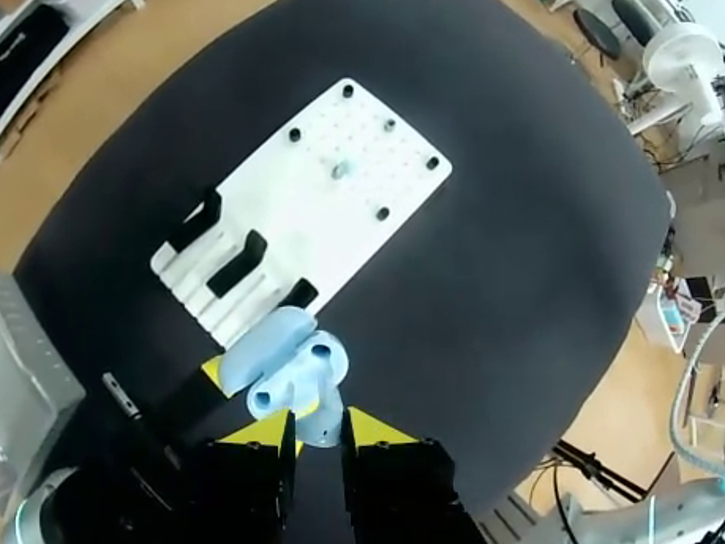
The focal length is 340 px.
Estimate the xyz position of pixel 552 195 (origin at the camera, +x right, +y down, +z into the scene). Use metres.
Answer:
(0.238, -0.098, 0.364)

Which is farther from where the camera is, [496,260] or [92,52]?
[92,52]

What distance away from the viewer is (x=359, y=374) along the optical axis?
315 mm

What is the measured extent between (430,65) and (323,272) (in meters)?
0.29

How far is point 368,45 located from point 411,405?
0.42 m

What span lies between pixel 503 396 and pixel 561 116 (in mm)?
387

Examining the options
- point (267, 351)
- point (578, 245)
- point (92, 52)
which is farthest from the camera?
point (92, 52)

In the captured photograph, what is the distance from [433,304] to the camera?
330 millimetres

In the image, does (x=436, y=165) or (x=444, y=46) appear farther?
(x=444, y=46)

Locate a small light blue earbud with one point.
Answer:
(319, 423)

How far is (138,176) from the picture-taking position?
302 millimetres

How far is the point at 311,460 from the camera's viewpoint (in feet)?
0.99

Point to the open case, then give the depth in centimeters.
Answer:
[278, 358], 12.8 centimeters

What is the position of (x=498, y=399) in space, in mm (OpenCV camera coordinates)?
(154, 138, 332)

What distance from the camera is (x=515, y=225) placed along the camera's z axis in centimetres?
35.2

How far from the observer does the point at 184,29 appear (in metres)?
1.07

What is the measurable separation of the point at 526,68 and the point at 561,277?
305 millimetres

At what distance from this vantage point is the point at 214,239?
0.992 ft

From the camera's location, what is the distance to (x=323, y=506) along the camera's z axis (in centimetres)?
29.6
